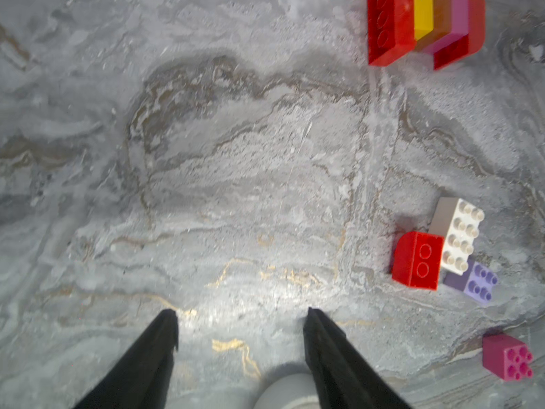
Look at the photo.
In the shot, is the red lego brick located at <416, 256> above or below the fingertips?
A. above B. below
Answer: A
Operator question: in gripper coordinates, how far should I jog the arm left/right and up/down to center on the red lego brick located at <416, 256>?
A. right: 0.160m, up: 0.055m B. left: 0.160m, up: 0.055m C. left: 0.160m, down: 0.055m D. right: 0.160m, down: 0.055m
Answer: D
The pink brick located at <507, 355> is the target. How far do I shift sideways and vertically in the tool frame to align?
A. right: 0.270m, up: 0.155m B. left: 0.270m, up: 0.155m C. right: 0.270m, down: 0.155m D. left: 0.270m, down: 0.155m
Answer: C
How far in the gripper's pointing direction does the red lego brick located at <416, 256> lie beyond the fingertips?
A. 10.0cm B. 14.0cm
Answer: A
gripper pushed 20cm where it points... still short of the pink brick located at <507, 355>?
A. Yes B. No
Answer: B
